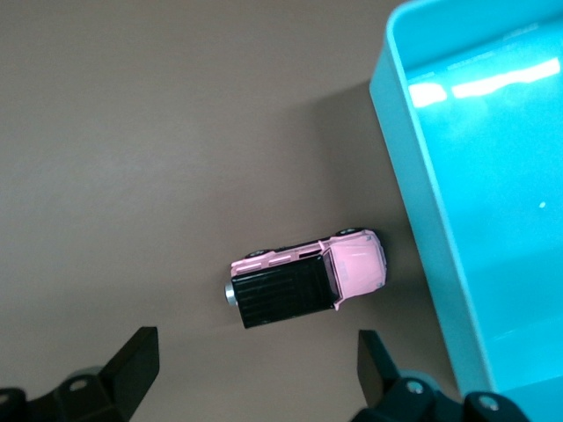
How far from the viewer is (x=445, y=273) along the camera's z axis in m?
0.18

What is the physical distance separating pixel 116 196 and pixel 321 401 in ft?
0.86

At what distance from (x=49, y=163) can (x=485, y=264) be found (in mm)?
395

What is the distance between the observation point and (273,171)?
0.30m

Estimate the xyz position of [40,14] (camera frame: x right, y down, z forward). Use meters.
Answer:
(-0.211, -0.172, 0.293)

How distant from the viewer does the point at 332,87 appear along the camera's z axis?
0.947 feet

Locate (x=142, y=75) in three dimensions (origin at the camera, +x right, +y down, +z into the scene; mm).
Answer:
(-122, -119, 294)

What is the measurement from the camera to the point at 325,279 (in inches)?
10.31

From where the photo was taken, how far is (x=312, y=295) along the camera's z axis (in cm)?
26.3

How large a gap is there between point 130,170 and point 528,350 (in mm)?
386

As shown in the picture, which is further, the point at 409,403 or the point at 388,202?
the point at 388,202

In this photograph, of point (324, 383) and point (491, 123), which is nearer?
point (491, 123)

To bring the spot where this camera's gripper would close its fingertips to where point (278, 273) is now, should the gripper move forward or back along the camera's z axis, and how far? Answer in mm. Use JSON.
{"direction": "forward", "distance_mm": 98}

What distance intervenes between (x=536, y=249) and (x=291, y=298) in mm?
216

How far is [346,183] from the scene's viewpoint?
0.968 ft

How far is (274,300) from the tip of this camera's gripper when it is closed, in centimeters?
10.1

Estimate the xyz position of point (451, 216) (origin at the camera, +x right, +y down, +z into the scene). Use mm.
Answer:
(145, 4, 292)

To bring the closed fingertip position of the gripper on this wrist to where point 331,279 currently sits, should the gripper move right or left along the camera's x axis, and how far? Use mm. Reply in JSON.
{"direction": "right", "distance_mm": 48}

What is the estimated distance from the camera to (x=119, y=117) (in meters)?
0.30

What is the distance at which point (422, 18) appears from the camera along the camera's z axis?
185 mm

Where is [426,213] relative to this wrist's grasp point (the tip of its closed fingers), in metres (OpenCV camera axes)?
(0.102, -0.059, 0.053)

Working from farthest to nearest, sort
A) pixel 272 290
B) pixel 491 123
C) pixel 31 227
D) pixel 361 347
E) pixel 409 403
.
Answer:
pixel 31 227 > pixel 491 123 > pixel 272 290 > pixel 361 347 > pixel 409 403

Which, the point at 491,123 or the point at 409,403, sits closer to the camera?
the point at 409,403

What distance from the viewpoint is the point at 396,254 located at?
0.30 meters

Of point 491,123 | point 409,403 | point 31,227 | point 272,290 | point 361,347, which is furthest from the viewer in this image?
point 31,227

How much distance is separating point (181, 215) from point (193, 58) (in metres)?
0.14

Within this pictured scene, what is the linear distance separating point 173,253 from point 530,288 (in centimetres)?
31.5
